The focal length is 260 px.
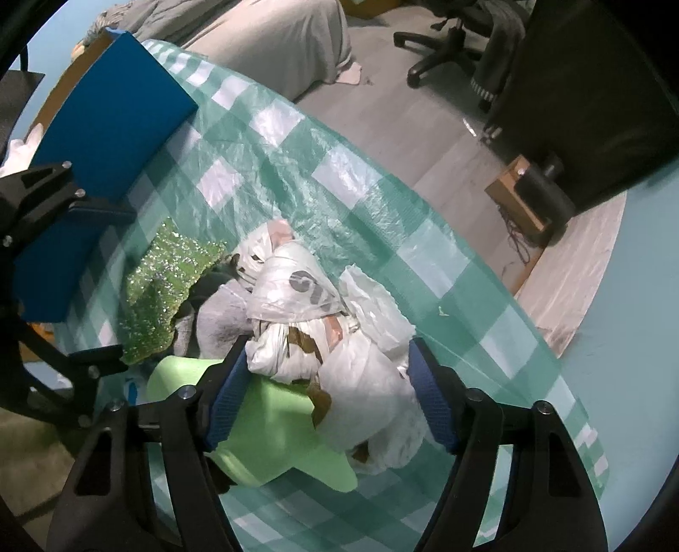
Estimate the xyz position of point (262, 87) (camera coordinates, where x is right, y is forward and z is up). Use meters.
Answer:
(-0.054, 0.167, 0.152)

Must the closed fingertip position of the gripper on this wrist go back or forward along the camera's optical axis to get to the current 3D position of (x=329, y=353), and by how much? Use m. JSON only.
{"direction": "back", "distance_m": 0.033}

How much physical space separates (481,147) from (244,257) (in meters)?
1.063

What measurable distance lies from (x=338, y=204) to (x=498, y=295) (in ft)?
0.353

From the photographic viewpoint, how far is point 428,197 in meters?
0.831

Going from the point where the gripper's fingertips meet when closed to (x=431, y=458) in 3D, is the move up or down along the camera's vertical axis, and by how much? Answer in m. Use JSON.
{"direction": "down", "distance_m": 0.077}

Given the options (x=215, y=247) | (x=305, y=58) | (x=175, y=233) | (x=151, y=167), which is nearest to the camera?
(x=215, y=247)

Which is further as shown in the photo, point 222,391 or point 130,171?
point 130,171

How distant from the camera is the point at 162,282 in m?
0.112

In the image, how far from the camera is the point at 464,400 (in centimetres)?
6.8

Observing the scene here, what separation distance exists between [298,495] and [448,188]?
0.941m

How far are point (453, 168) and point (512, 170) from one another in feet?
0.744

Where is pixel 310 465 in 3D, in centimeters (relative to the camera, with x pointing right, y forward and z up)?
(-1.0, 10.6, -9.6)

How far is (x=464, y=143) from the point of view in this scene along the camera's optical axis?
0.826 metres

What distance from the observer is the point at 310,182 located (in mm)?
152

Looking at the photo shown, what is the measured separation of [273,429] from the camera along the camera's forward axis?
94 mm

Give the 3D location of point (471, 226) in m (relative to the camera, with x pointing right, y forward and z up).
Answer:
(0.493, 0.798, 0.169)

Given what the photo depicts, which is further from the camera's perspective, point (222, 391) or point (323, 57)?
point (323, 57)

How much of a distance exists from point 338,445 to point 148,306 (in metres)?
0.110

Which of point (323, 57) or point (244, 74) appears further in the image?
point (323, 57)

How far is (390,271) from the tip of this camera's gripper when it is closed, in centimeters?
5.1

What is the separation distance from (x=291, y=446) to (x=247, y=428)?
0.067 feet

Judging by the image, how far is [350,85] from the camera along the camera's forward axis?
92.2 centimetres

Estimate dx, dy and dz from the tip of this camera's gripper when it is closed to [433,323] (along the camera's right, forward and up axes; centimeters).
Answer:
(5.6, 0.4, 1.0)

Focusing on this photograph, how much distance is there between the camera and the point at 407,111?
2.862ft

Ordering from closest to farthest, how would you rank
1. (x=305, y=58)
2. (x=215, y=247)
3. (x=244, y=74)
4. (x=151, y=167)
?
(x=215, y=247) < (x=151, y=167) < (x=244, y=74) < (x=305, y=58)

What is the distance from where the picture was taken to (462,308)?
131 mm
